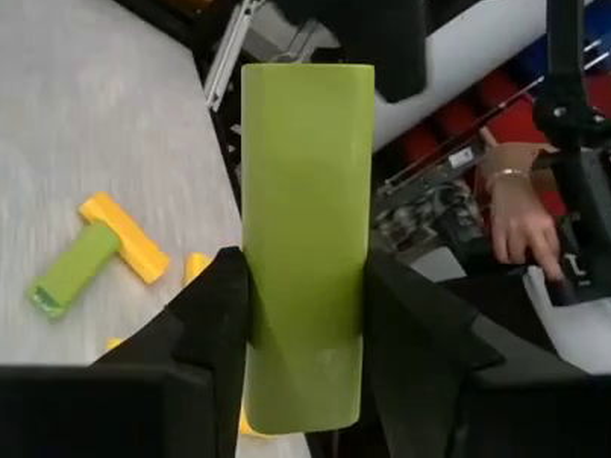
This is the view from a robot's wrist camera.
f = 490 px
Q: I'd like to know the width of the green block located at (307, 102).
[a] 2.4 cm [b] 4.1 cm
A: a
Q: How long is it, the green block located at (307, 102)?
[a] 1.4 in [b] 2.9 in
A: b
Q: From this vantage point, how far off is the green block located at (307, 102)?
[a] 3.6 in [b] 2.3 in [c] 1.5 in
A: a
